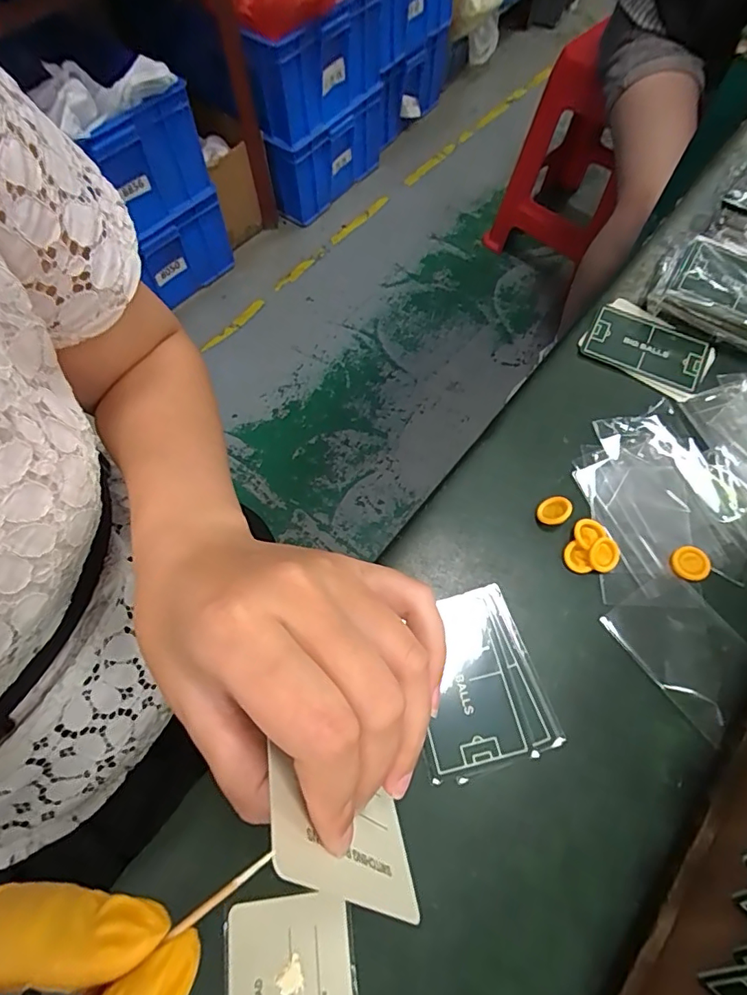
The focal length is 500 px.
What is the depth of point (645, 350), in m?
0.360
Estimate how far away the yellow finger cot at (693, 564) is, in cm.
29.6
